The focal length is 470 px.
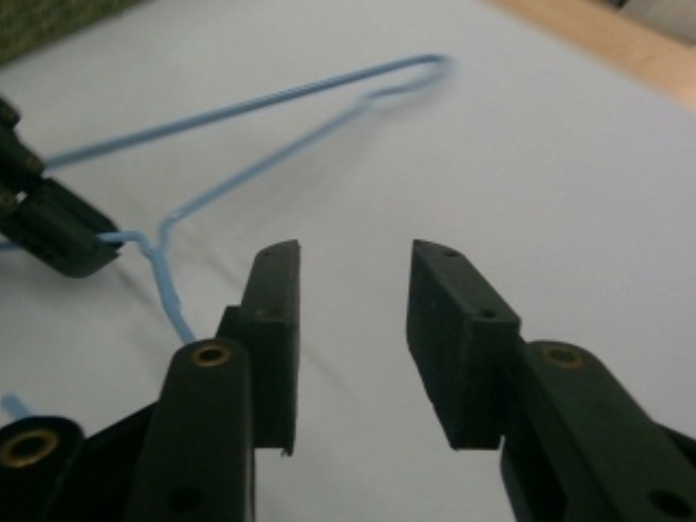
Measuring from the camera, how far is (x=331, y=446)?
190 mm

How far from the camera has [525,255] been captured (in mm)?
243

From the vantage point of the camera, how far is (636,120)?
0.30 metres

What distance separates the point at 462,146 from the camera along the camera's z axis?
27.9cm

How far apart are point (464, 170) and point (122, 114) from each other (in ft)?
0.67

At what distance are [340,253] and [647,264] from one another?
0.15m

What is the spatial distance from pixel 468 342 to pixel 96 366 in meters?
0.18

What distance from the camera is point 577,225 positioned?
255 mm

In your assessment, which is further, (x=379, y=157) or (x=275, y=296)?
(x=379, y=157)

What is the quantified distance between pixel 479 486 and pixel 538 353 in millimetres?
137

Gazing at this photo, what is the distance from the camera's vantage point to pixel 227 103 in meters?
0.29

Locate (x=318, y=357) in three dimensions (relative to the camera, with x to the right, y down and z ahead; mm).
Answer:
(-13, 43, 208)

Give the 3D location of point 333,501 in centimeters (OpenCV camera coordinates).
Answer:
(-0.6, 9.2, 18.0)

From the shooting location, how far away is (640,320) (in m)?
0.23

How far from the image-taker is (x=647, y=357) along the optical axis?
0.22 m

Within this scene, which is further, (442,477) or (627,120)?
(627,120)

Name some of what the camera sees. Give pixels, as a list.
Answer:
- hanger [288, 98]
